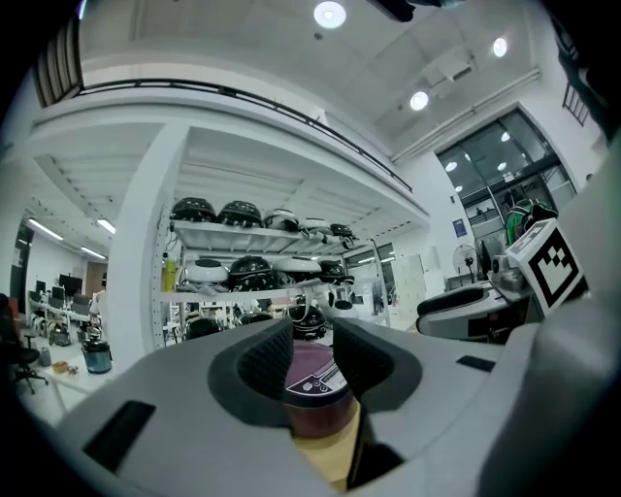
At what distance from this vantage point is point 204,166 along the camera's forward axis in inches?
54.78

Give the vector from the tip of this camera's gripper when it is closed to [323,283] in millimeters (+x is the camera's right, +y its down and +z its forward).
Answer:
(78, 243, 1035)

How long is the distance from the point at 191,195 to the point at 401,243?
18.143ft

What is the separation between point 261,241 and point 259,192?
126.6 centimetres

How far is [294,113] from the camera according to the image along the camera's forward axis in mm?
1784

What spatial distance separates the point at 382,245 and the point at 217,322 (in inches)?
212.26

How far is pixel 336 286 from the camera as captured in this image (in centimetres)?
116.2

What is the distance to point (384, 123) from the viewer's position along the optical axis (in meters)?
3.670

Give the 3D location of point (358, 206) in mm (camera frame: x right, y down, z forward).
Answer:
(961, -853, 2954)

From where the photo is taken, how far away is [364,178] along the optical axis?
1855 millimetres

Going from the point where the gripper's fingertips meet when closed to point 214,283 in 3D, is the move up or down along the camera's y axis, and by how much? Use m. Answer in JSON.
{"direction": "down", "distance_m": 0.163}

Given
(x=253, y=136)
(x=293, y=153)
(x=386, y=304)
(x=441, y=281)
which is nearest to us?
(x=253, y=136)

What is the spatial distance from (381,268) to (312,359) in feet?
4.957

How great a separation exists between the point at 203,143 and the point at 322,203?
82.16 inches

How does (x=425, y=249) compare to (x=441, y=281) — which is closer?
(x=441, y=281)

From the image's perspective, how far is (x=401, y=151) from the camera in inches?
159.70

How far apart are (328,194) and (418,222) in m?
2.839

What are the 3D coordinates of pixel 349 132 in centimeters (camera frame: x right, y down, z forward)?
(96.4, -298.6, 320.5)

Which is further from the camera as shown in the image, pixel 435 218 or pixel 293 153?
pixel 435 218

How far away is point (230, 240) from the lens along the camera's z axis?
1.076 metres

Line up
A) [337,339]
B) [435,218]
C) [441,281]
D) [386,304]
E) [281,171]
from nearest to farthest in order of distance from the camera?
[337,339]
[386,304]
[281,171]
[441,281]
[435,218]

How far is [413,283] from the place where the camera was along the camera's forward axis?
372.9cm

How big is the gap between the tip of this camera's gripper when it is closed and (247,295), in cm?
83.1

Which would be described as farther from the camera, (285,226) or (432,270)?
(432,270)

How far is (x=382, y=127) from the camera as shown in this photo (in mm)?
3805

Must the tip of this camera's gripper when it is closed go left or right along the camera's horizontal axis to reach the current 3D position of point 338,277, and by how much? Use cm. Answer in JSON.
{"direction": "right", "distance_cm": 20.6}

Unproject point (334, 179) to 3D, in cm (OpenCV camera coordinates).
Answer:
(26.0, -82.1, 167.5)
